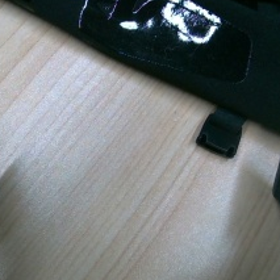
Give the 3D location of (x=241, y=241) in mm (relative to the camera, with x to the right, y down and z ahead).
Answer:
(32, 32, 92)

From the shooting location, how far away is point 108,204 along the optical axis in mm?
93

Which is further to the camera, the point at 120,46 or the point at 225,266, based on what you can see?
the point at 120,46

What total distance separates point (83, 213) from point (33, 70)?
0.198 feet

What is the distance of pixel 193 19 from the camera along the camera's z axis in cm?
11.2

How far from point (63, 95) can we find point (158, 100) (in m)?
0.036

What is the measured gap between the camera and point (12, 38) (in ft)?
0.381

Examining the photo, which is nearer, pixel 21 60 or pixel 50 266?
pixel 50 266

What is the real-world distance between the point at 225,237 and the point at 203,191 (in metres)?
0.016

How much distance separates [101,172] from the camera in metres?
0.097

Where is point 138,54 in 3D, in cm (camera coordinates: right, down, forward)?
(-0.1, -3.4, 11.3)

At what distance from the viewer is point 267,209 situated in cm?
9.7

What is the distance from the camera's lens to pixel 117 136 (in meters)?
0.103

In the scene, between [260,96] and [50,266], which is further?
[260,96]

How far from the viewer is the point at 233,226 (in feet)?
0.308

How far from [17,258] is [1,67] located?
0.238 ft

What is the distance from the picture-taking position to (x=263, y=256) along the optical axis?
9.1cm
